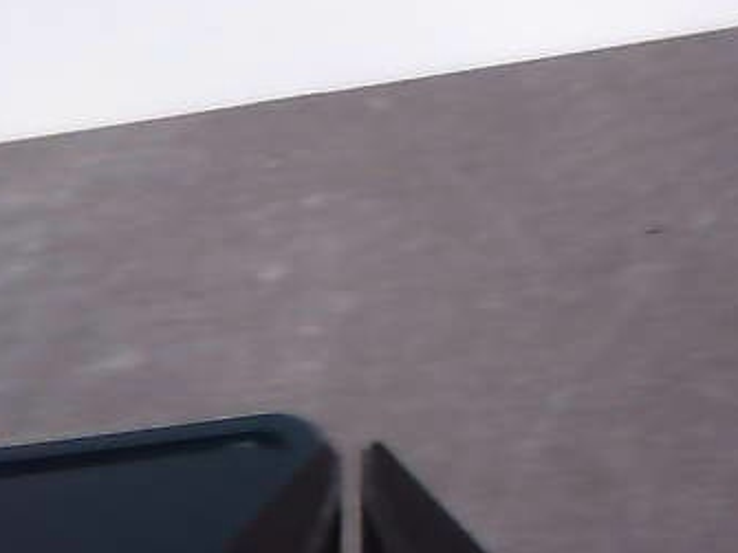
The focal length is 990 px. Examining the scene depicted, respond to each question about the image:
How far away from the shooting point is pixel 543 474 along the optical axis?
34.1 centimetres

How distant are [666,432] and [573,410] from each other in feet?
0.110

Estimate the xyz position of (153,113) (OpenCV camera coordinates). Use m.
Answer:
(-0.164, -0.124, 0.746)

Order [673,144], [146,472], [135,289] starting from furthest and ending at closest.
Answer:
1. [673,144]
2. [135,289]
3. [146,472]

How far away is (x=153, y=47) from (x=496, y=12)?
251 mm

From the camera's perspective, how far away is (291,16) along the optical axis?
2.314 feet

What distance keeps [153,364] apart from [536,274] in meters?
0.178

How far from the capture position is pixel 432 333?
1.406 ft

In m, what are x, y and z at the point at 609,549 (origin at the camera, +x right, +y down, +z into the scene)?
(0.073, 0.083, 0.307)

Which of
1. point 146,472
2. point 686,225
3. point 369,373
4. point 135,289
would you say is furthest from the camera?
point 135,289

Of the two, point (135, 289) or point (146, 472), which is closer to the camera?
point (146, 472)

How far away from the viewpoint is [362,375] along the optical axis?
41.0 cm

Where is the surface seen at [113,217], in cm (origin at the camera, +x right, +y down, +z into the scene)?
(-15.6, -3.6, 60.1)

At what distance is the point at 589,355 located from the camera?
396 mm

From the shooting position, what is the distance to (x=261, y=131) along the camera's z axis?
2.274 feet

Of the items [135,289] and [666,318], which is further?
[135,289]

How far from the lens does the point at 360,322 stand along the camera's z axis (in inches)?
17.53

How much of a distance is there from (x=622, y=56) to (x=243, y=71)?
10.79 inches

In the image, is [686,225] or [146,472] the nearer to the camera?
[146,472]

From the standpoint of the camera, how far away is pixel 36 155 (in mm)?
724

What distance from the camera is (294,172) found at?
0.616 metres

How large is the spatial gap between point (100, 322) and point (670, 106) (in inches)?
14.21

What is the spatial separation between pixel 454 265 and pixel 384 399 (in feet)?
0.356
